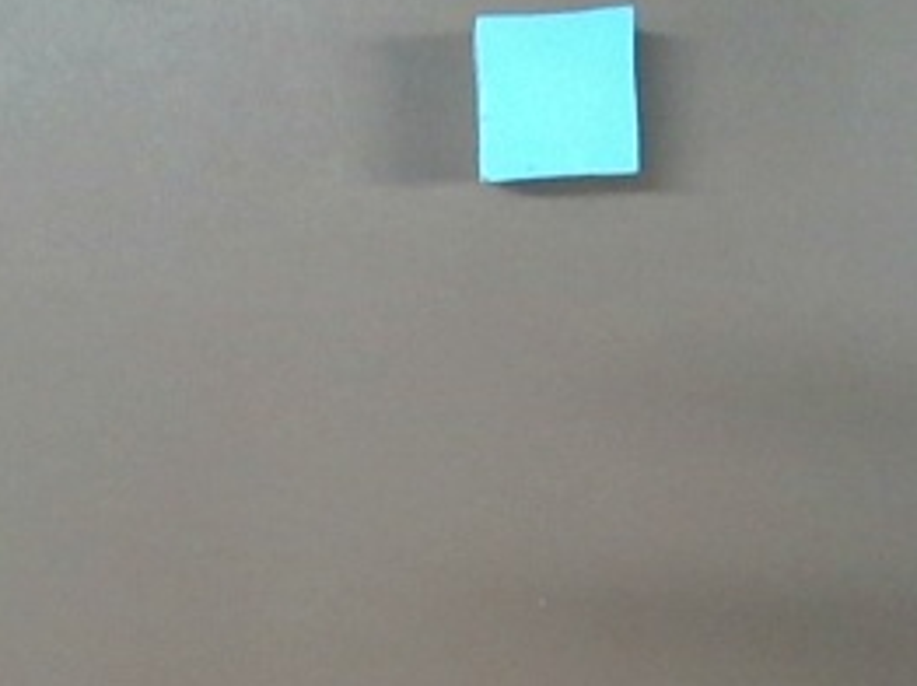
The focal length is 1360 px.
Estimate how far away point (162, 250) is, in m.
0.583
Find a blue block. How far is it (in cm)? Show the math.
Pixel: (554, 75)
Edge pixels: (554, 14), (561, 175)
Size in the image = √((561 - 554)² + (175 - 14)²) = 161 px
Actual size ≈ 5.7 cm
Depth = focal length × actual size / size in the image = 1360 × 5.7 / 161 = 48.1 cm
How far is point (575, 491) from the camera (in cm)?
60.2
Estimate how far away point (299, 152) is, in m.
0.570
